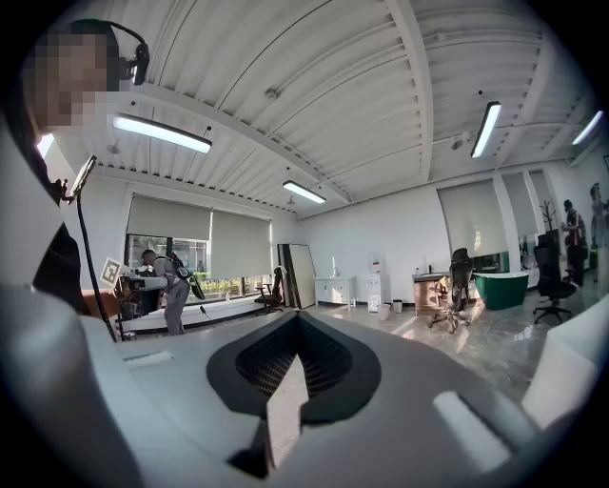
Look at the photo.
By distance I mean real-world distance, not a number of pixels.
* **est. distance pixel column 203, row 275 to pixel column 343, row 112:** 3.95m.
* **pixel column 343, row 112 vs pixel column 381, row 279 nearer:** Pixel column 343, row 112.
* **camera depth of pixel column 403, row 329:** 1.89m.
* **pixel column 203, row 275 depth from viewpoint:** 2.90m.
